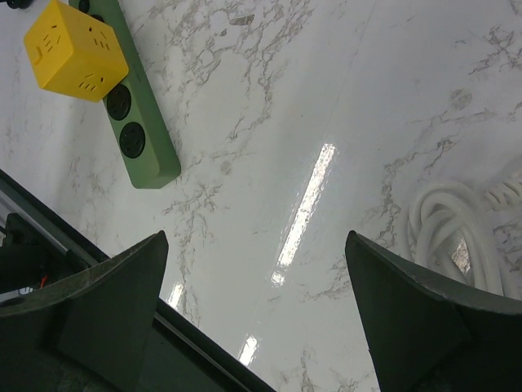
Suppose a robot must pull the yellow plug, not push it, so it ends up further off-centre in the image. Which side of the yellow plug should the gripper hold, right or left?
Left
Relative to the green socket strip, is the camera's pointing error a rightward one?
Yes
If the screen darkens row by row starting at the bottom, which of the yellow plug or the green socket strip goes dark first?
The green socket strip
